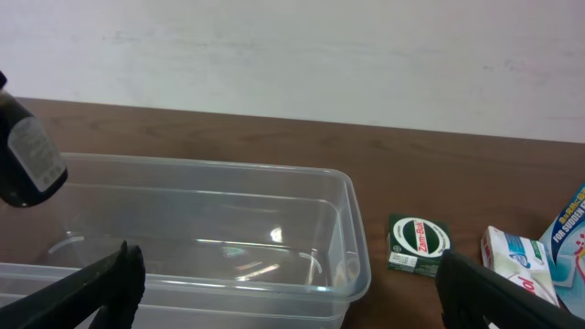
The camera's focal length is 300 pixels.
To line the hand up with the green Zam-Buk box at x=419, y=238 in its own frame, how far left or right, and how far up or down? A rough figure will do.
130 millimetres right, 124 millimetres down

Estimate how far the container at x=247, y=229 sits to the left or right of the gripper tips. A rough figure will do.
45 millimetres left

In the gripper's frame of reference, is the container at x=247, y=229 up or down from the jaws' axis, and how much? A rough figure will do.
120 millimetres down

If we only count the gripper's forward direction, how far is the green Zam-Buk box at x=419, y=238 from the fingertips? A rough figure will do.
171 millimetres

